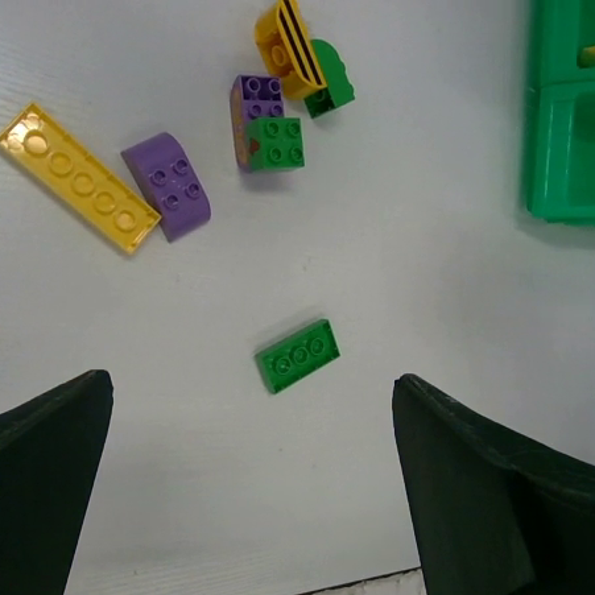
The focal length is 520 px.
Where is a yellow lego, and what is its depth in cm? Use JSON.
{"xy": [33, 139], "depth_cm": 28.6}
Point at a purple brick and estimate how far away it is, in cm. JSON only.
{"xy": [157, 161], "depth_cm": 31.0}
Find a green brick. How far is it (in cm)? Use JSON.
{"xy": [306, 350], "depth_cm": 38.1}
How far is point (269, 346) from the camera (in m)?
0.376
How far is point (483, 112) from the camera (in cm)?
46.7
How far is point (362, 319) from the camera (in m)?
0.418
